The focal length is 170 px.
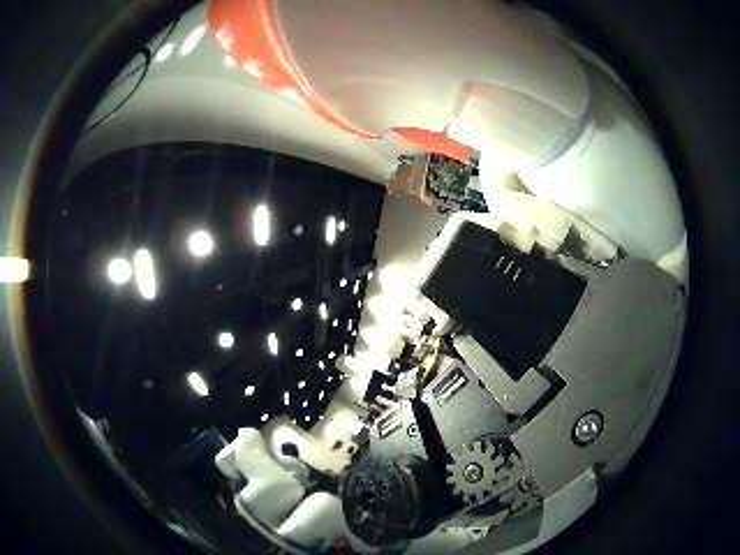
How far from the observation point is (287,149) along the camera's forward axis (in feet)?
8.160

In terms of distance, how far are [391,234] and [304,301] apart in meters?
3.631

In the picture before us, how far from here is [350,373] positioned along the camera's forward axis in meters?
6.526

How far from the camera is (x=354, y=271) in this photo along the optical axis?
597.3cm

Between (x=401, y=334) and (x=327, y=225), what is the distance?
4241 mm

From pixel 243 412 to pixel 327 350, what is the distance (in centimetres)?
346.2

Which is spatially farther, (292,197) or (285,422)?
(285,422)

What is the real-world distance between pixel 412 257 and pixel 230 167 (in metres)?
5.252

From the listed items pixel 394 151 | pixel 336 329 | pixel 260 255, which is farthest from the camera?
pixel 336 329

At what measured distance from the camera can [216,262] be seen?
2.433m

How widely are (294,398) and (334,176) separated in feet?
22.841

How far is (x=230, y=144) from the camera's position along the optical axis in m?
1.948

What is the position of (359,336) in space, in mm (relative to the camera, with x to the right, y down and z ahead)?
(-324, 2510, 6866)

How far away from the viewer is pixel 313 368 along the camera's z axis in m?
5.406

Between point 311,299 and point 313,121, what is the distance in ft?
13.449

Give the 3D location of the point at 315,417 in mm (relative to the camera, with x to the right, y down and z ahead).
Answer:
(-2119, 5842, 5717)

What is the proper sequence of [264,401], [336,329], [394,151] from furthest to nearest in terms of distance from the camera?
[336,329]
[264,401]
[394,151]

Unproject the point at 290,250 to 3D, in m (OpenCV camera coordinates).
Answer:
(-1.734, -0.528, 3.724)

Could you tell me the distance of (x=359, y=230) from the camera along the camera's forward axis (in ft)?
18.312

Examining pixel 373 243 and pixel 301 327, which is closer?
pixel 301 327

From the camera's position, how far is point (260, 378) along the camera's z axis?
11.957 ft

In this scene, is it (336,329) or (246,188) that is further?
(336,329)

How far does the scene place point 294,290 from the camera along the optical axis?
415.0 centimetres
